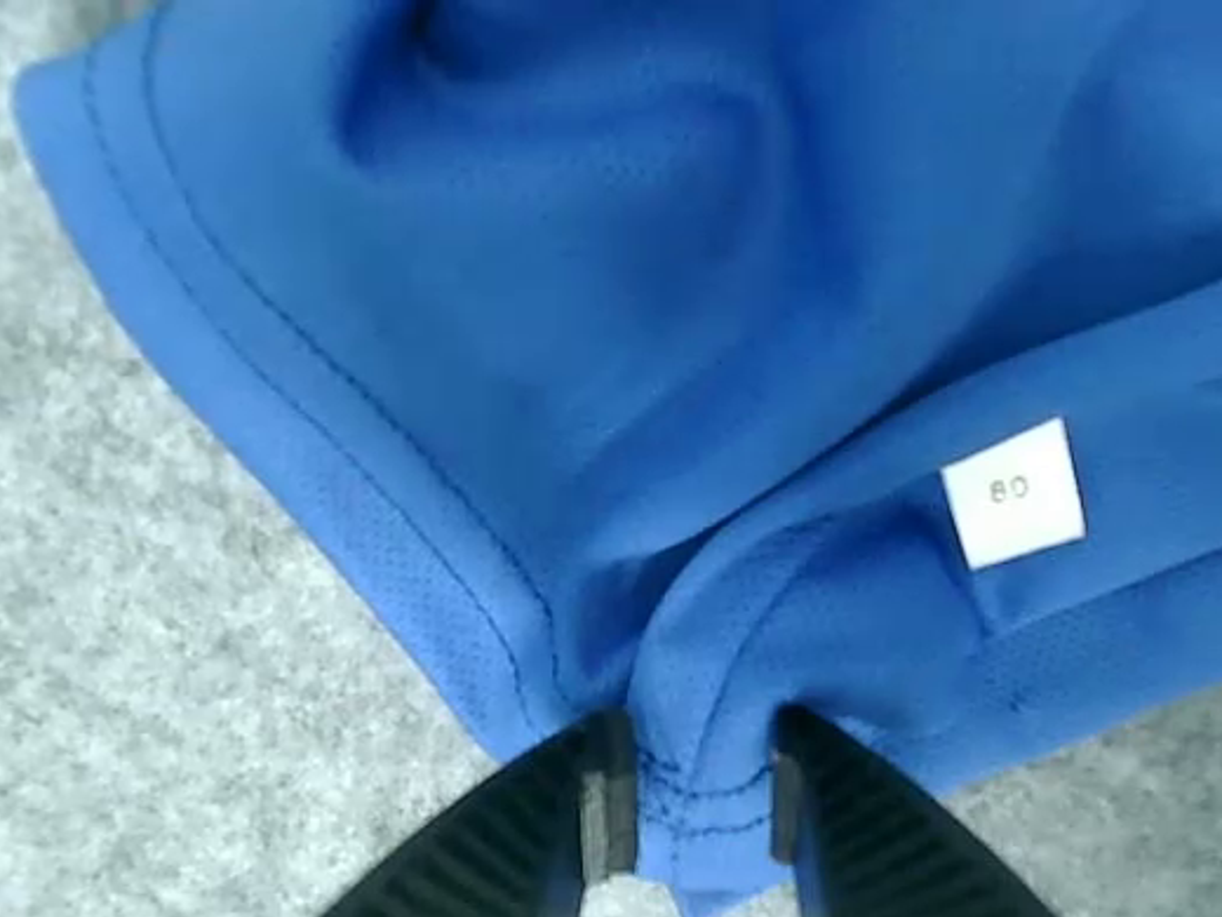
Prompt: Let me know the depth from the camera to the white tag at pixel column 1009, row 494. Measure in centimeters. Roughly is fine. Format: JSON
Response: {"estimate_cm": 13}

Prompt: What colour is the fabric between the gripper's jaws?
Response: The fabric is blue.

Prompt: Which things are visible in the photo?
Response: Stitched fabric, a small label, gripper jaws and a speckled surface

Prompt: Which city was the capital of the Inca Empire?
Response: The capital of the Inca Empire was Cusco.

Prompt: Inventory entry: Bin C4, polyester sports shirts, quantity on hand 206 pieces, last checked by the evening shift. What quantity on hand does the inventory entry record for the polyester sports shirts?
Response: The entry records 206 pieces on hand.

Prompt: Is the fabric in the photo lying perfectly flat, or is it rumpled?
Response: Rumpled, with folds

